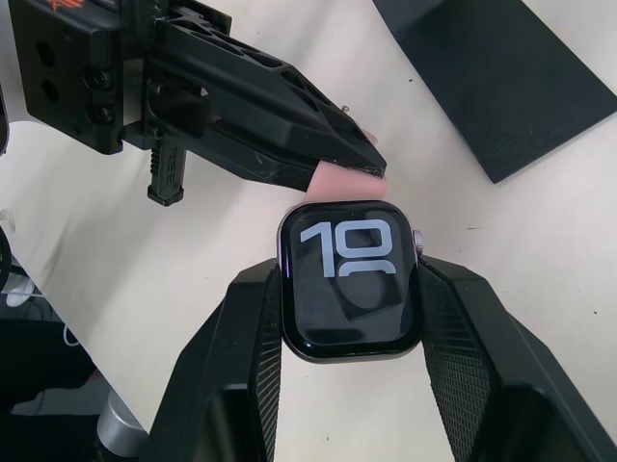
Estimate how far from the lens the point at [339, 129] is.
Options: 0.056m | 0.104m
0.104m
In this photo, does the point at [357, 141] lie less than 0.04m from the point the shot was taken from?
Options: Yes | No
No
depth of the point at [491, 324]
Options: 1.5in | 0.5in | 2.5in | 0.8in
2.5in
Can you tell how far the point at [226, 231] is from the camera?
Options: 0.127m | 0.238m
0.238m
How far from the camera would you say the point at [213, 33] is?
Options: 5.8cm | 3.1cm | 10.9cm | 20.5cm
10.9cm
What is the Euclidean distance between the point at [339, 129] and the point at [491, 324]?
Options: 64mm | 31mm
64mm
